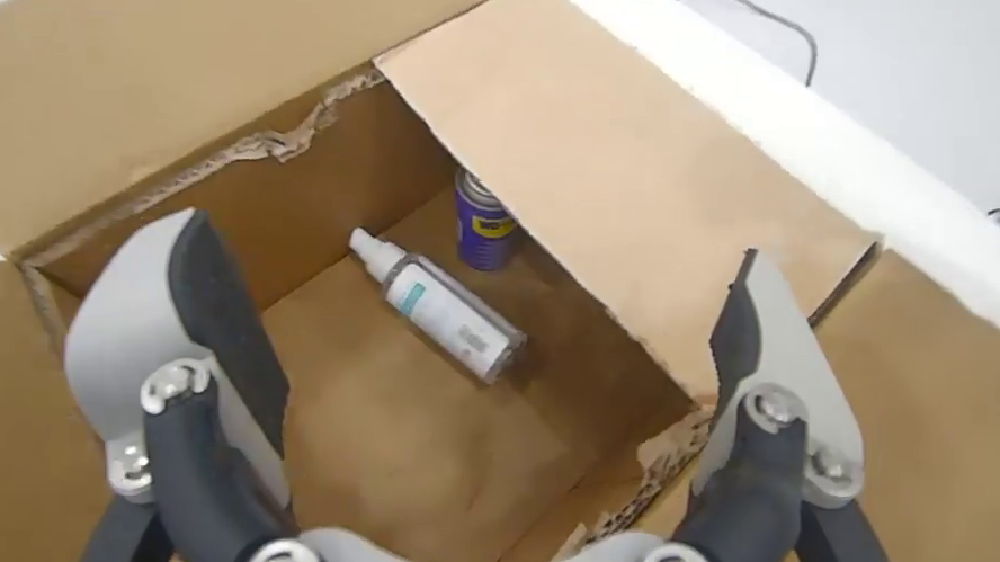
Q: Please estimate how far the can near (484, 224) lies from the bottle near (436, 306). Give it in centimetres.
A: around 6.2 centimetres
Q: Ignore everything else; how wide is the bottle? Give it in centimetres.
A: around 4.0 centimetres
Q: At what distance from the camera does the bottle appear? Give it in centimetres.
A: around 33.9 centimetres
